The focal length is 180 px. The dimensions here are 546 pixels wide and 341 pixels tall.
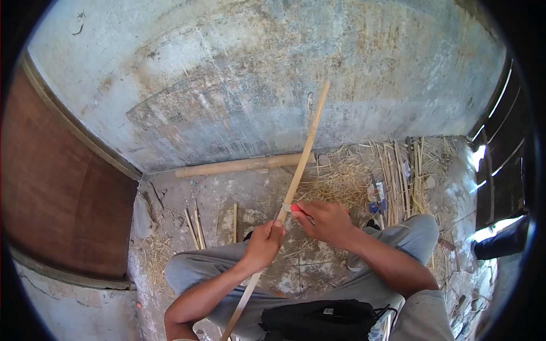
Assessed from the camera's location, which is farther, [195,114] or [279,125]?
[279,125]

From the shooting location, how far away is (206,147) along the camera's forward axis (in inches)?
35.71

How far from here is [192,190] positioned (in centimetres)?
99.2

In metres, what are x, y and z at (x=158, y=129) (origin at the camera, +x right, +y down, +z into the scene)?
(-0.539, -0.207, 0.737)

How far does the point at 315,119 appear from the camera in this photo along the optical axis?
1.462 feet

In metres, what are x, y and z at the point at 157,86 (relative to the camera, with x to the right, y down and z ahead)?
(-0.431, -0.330, 0.533)

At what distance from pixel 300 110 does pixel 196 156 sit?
64.6cm

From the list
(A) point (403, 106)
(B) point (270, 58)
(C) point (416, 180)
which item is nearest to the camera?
(B) point (270, 58)

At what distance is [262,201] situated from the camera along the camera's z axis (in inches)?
34.51

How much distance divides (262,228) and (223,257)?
282mm

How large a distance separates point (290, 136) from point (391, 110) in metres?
0.54

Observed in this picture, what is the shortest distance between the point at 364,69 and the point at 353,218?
65.2 cm

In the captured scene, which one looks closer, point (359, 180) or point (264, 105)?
point (264, 105)

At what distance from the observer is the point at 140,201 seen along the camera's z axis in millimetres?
956

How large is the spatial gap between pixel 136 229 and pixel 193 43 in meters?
1.15

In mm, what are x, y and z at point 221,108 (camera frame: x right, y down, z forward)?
(-191, -258, 681)

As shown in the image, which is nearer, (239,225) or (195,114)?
(195,114)

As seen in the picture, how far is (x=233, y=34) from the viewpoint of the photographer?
40.8 centimetres

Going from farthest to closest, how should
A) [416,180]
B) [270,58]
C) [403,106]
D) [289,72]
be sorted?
1. [416,180]
2. [403,106]
3. [289,72]
4. [270,58]

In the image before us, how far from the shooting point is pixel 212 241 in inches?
32.42

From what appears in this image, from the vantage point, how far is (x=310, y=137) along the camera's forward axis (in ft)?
1.40

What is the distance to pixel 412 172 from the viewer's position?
0.72 meters

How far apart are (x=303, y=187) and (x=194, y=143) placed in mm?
608
